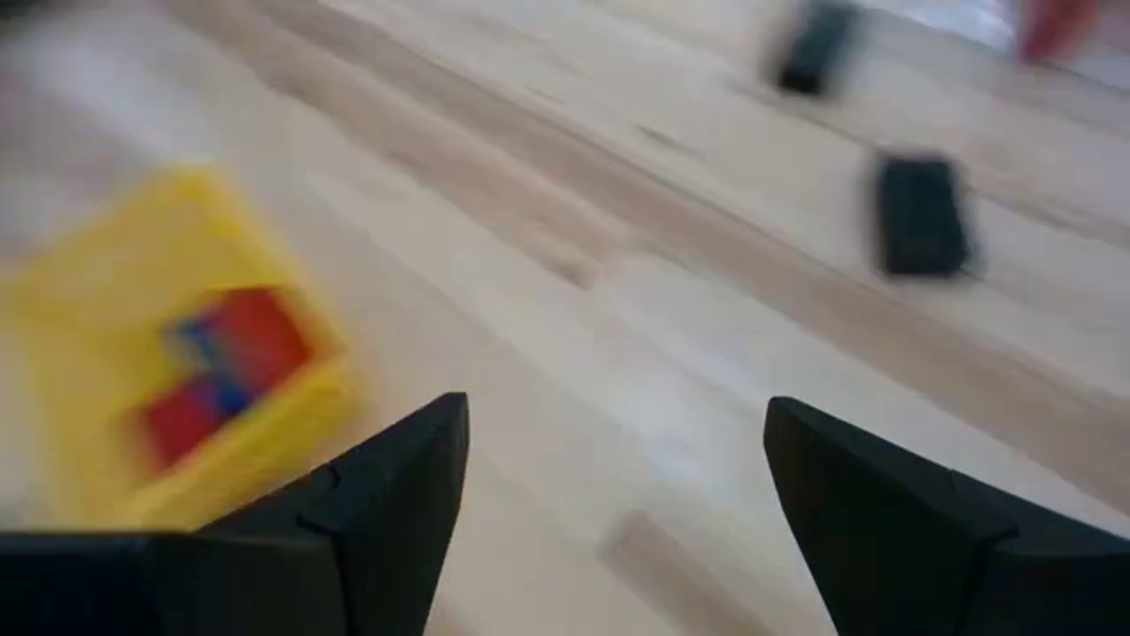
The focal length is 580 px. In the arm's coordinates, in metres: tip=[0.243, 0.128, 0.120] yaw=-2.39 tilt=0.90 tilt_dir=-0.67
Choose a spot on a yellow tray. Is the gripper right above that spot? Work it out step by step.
Yellow tray: at (131, 274)
Spot straight below the gripper: (651, 540)
Gap right in the picture ≈ -0.248 m
Gap up in the picture ≈ 0.123 m
Picture right, in the arm's axes = (cos(yaw), sin(yaw)) = (cos(-2.39), sin(-2.39)) = (-0.731, -0.683)
Picture up, in the arm's axes = (-sin(yaw), cos(yaw)) = (0.683, -0.731)
Move = gap right · picture right + gap up · picture up = -0.248 · (-0.731, -0.683) + 0.123 · (0.683, -0.731) = (0.265, 0.079) m
New position = tip + move = (0.243, 0.128) + (0.265, 0.079) = (0.508, 0.207) m
Length of the move = √(0.265² + 0.079²) = 0.277 m
Lined up (within 0.02 m)? 0.277 ≥ 0.02, so no
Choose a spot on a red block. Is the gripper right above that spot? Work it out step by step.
Red block: at (182, 416)
Spot straight below the gripper: (651, 540)
Gap right in the picture ≈ -0.201 m
Gap up in the picture ≈ 0.051 m
Picture right, in the arm's axes = (cos(yaw), sin(yaw)) = (cos(-2.39), sin(-2.39)) = (-0.731, -0.683)
Picture up, in the arm's axes = (-sin(yaw), cos(yaw)) = (0.683, -0.731)
Move = gap right · picture right + gap up · picture up = -0.201 · (-0.731, -0.683) + 0.051 · (0.683, -0.731) = (0.182, 0.100) m
New position = tip + move = (0.243, 0.128) + (0.182, 0.100) = (0.425, 0.228) m
Length of the move = √(0.182² + 0.100²) = 0.208 m
Lined up (within 0.02 m)? 0.208 ≥ 0.02, so no
